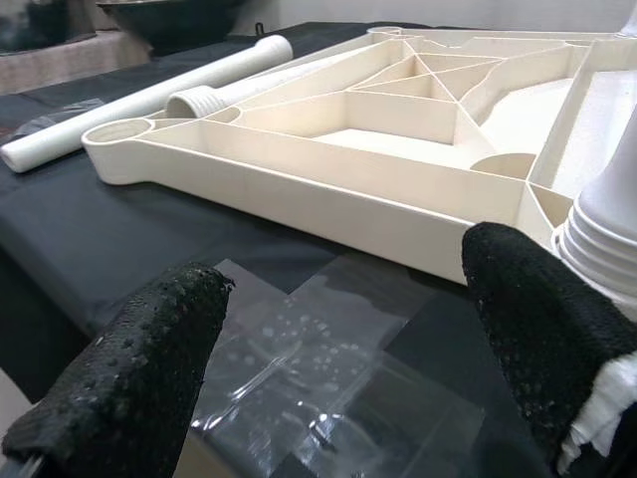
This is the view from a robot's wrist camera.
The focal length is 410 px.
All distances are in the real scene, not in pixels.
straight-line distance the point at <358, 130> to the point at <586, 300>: 12.0 in.
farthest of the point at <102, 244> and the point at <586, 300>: The point at <102, 244>.
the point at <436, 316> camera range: 7.2 in.
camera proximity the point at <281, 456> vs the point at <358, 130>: The point at <281, 456>.
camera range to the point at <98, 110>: 15.7 in.
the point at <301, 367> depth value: 6.6 in.
